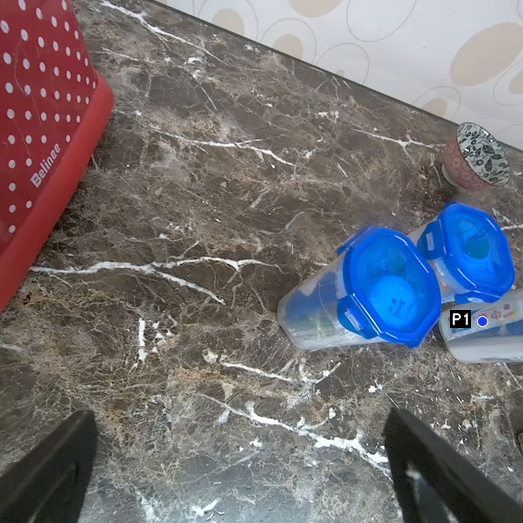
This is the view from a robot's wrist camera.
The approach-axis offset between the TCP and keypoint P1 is 21.6 cm.
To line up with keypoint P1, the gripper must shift right.
